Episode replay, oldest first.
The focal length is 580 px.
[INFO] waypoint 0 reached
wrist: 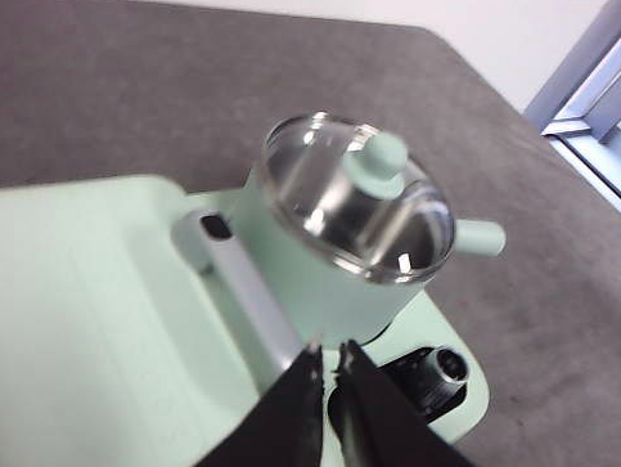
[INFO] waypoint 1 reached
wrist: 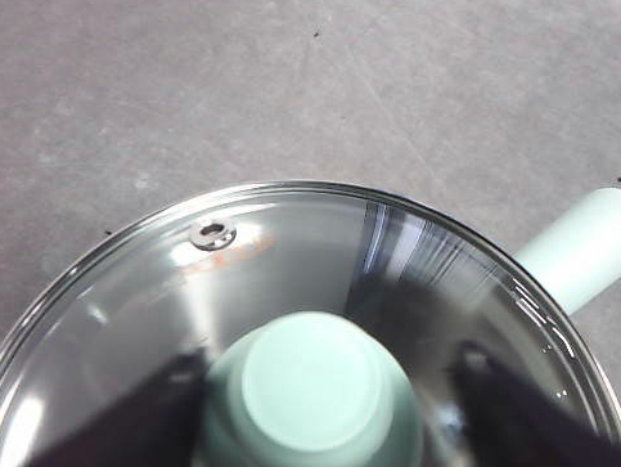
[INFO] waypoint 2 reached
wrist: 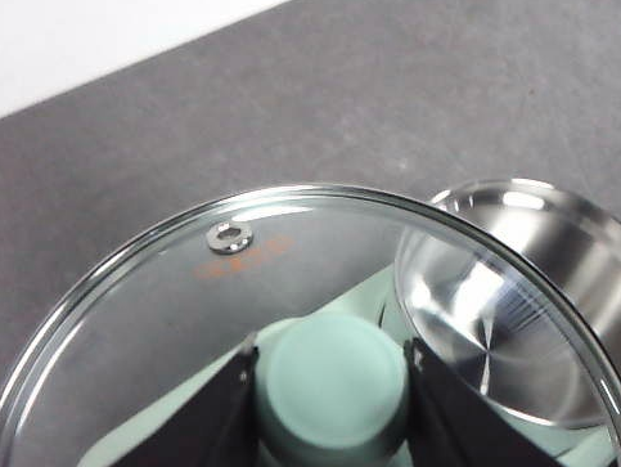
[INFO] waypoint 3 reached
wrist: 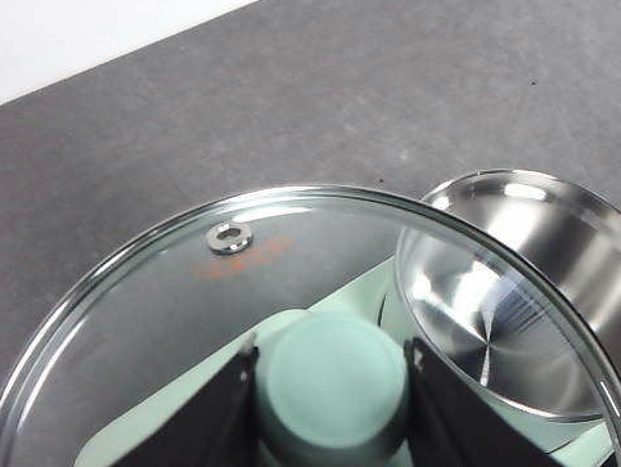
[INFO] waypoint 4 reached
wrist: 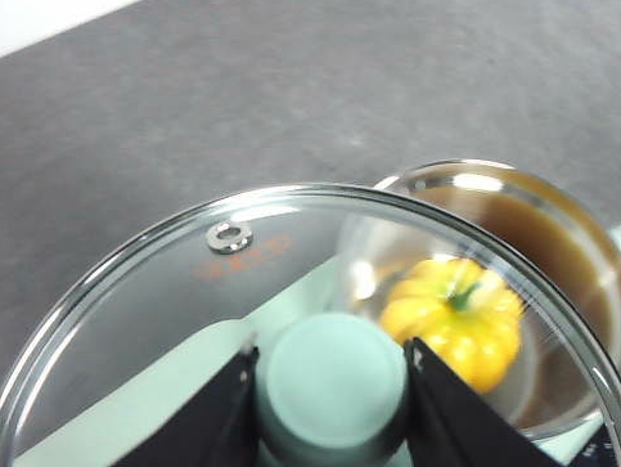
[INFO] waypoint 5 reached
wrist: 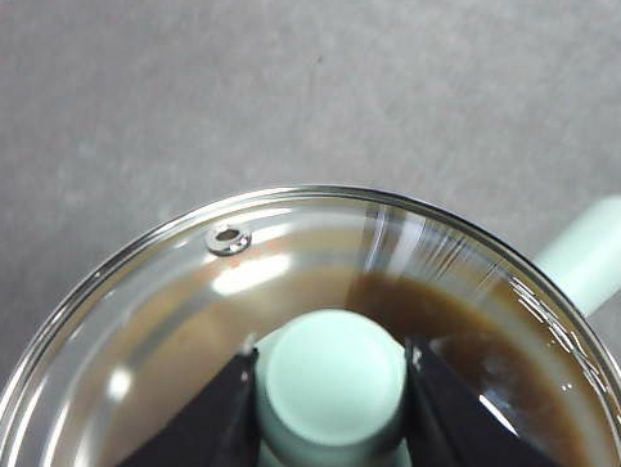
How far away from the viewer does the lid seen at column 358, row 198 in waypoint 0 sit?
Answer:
39.9 centimetres
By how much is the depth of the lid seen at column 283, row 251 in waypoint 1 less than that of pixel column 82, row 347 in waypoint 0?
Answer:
14.9 centimetres
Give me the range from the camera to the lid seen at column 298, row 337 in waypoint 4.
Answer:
11.2 centimetres
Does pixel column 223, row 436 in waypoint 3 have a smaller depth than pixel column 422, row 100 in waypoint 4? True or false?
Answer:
True
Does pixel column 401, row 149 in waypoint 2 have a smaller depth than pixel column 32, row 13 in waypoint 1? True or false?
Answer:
False
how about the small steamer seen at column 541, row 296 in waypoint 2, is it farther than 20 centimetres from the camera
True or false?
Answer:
False
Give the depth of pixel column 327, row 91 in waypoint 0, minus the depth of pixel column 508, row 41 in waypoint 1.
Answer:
33.8 centimetres
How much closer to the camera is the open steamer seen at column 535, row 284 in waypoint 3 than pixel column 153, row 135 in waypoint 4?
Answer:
34.5 centimetres
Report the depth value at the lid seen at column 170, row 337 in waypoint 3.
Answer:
16.2 centimetres
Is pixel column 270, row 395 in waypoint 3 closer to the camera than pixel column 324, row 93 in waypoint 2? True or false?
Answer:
True
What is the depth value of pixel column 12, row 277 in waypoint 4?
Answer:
43.4 centimetres
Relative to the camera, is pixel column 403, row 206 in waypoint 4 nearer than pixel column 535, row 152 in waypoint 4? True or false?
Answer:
True
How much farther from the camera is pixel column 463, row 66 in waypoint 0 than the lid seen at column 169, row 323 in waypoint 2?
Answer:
89.7 centimetres
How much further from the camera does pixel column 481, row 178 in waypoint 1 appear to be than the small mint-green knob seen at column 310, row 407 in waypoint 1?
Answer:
27.4 centimetres
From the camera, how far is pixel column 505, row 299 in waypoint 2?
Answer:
17.1 centimetres
